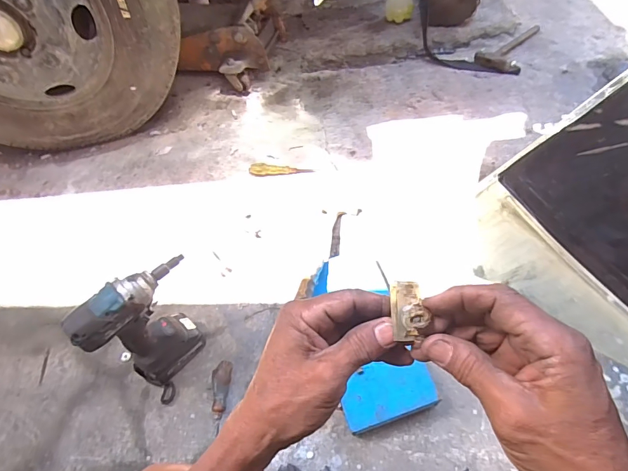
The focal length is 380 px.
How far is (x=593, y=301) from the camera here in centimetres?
41.5

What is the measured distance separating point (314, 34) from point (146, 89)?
58.5cm

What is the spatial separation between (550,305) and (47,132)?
1.193 m

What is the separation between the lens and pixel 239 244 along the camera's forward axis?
0.834m

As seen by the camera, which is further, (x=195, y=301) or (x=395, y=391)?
(x=195, y=301)

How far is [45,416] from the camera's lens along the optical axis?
0.668 metres

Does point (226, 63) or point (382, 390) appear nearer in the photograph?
point (382, 390)

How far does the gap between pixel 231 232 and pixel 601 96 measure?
68.1 centimetres

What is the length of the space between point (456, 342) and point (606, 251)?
0.852 feet

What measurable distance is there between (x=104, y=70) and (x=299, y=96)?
503 millimetres

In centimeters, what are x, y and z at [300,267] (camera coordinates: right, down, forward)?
(-3.0, 6.8, 80.6)

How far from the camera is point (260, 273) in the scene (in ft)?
2.646

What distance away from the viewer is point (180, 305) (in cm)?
76.8

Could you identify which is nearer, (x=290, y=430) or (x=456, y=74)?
(x=290, y=430)

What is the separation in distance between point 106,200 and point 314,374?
0.906 meters

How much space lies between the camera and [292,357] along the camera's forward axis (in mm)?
251

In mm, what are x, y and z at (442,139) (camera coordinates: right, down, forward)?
(327, -244, 964)

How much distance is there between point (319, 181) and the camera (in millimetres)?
921

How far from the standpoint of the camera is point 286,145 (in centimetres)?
101.1

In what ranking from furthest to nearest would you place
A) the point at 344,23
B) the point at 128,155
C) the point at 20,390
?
the point at 344,23, the point at 128,155, the point at 20,390

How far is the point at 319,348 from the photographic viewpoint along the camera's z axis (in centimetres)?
26.3

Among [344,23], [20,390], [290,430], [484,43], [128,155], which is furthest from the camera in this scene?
[344,23]

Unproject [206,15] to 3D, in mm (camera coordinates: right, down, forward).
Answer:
(-302, -618, 1067)
